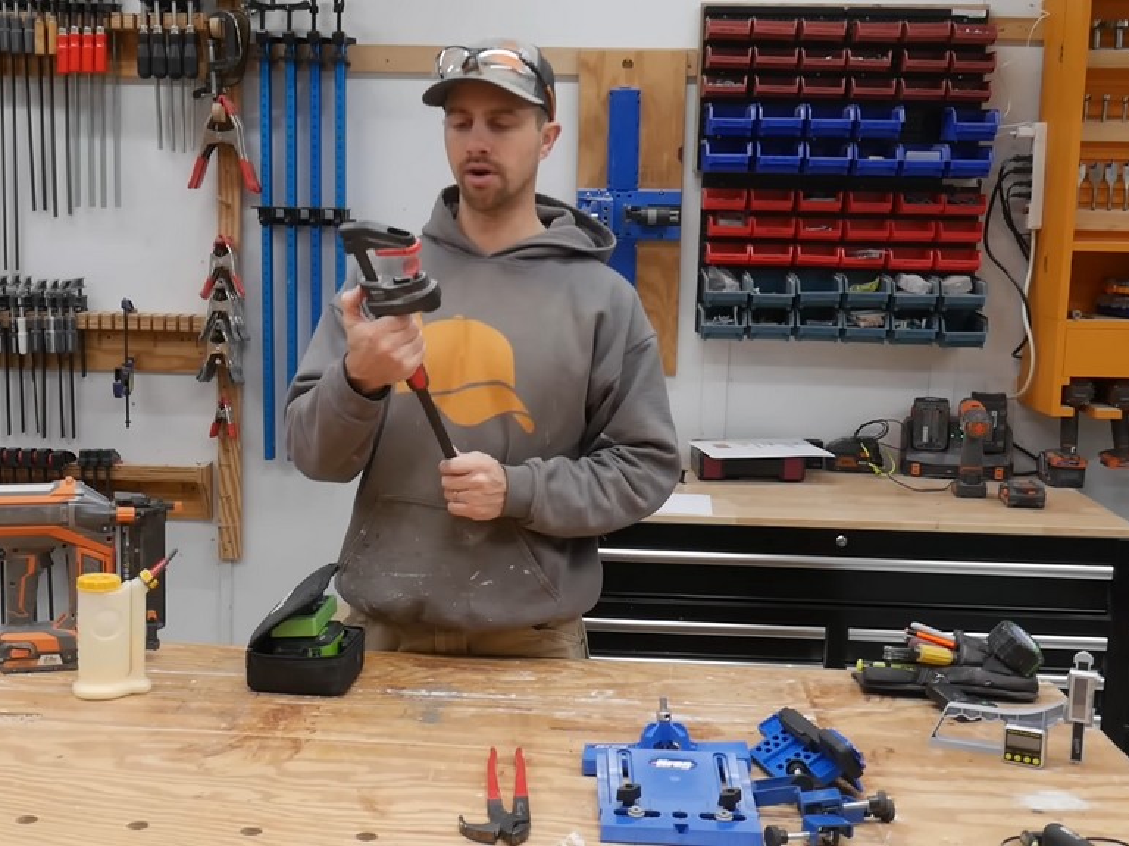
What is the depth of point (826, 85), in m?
3.670
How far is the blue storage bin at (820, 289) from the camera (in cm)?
378.6
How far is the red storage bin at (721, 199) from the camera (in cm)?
377.1
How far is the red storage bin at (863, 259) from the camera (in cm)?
376.4
